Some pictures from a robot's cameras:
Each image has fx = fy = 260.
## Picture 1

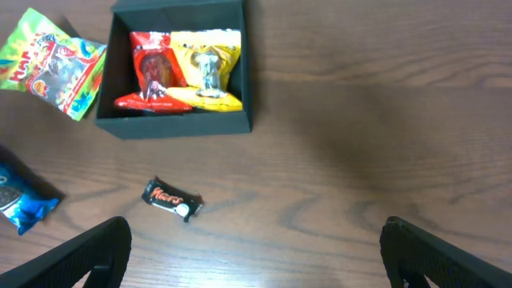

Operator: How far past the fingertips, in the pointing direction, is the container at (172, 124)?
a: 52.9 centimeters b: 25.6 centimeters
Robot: b
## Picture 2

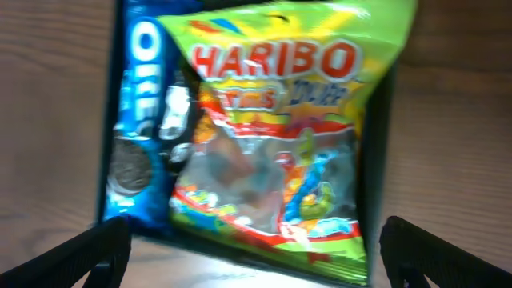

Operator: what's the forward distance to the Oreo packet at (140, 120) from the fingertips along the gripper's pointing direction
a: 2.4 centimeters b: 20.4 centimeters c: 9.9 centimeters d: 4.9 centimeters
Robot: c
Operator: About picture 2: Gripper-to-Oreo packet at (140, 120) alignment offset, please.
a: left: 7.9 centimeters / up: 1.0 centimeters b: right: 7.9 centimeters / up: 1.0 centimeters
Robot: a
